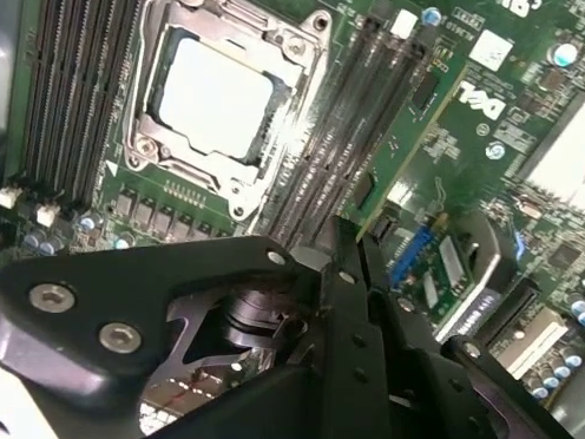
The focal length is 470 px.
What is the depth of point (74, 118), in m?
0.218
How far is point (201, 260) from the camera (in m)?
0.103
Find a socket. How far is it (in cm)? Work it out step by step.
Position in the image: (215, 104)
Endpoints: (132, 87), (306, 120)
Size in the image = √((306 − 132)² + (120 − 87)²) = 177 px
Physical size ≈ 7.9 cm
Distance = focal length × physical size ÷ size in the image = 470 × 7.9 ÷ 177 = 21.0 cm
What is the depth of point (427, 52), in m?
0.184
